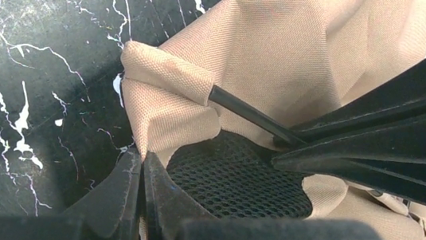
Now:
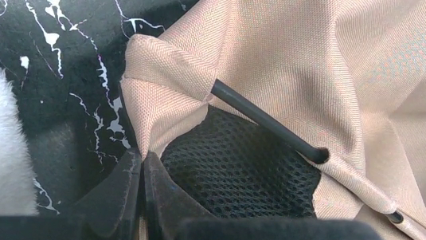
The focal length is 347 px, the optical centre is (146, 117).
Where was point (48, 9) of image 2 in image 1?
out of view
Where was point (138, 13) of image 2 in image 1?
[23, 40]
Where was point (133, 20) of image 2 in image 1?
[19, 46]
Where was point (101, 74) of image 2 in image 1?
out of view
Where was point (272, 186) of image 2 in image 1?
hidden
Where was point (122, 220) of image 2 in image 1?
on the gripper
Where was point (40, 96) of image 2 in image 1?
out of view
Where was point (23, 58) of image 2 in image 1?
out of view
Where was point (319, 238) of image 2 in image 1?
on the gripper
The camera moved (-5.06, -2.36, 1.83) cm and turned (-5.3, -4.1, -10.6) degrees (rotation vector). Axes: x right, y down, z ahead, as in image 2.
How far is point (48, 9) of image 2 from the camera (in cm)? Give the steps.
Match in image 1: out of view, so can't triangulate
Estimated depth ≈ 20.1 cm
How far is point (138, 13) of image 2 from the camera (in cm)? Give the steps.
Match in image 1: (23, 40)
Lens distortion: small
Without the rotation = (23, 40) rotated by (5.3, 4.1, 10.6) degrees = (66, -12)
Shift in x = 66 − 138 = -72 px
Pixels from centre = 66 − 146 = -80 px
Depth = (focal length × move right − pixels from centre × move ahead) / shift = (347 × (-5.06) − (-80) × 1.83) / (-72) = (-1755.82 − (-146.4)) / (-72) = -1609.42 / (-72) = 22.4 cm
